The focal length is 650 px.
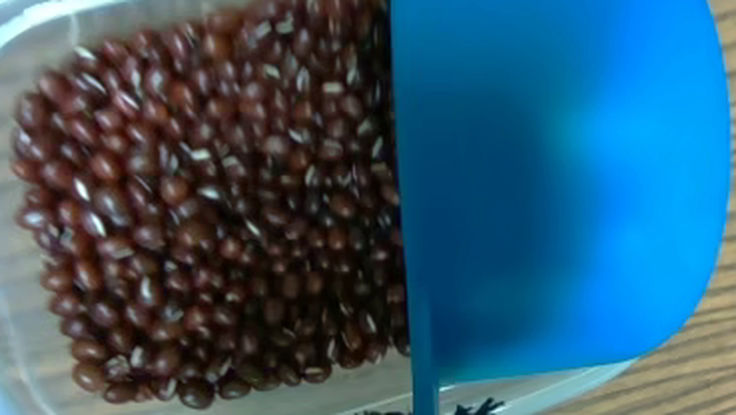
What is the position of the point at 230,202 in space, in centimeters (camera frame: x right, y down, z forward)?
(-3.2, -0.1, 16.1)

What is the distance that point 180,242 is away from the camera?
0.160m

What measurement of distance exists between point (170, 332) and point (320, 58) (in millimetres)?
75

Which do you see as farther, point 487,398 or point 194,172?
point 487,398

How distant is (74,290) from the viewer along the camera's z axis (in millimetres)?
157

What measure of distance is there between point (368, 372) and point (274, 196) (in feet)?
0.263

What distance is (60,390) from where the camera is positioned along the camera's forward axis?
0.679 feet

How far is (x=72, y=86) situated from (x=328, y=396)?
119 millimetres

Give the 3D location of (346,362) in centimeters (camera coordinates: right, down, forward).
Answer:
(-0.5, 3.9, 16.5)

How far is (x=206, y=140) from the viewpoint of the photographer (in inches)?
6.25

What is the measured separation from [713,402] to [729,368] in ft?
0.047

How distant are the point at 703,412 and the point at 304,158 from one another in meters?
0.179

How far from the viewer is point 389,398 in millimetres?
216

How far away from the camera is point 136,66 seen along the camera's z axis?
15.6 centimetres

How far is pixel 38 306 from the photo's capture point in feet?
0.663

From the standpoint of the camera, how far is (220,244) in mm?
162

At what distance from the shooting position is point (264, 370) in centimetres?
16.5

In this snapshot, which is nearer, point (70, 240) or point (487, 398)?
point (70, 240)

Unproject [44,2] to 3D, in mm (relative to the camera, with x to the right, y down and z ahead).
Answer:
(-88, -56, 190)

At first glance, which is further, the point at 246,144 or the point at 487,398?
the point at 487,398
